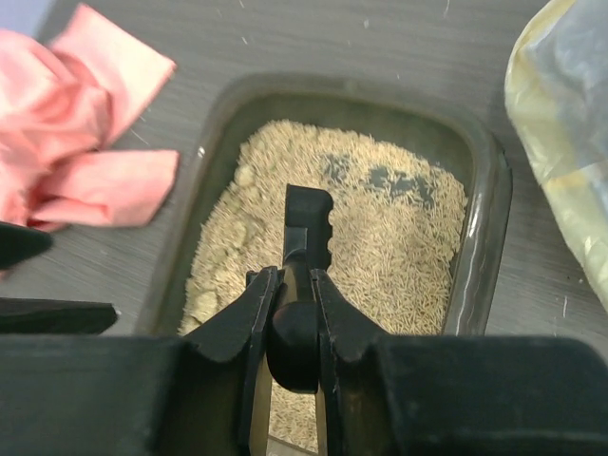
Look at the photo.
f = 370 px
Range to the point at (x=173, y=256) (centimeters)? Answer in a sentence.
In camera coordinates, the point at (x=173, y=256) has a depth of 32.5 cm.
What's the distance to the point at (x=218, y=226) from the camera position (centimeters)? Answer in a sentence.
In this image, the depth of the point at (x=218, y=226) is roughly 36.5 cm.
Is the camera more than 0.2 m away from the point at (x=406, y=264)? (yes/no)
yes
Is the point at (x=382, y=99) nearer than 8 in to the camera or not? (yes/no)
no
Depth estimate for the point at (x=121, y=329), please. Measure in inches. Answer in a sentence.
The camera sees the point at (x=121, y=329) at a depth of 15.6 in.
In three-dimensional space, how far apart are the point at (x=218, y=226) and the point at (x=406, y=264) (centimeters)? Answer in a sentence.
The direct distance between the point at (x=218, y=226) and the point at (x=406, y=264) works out to 18.0 cm.
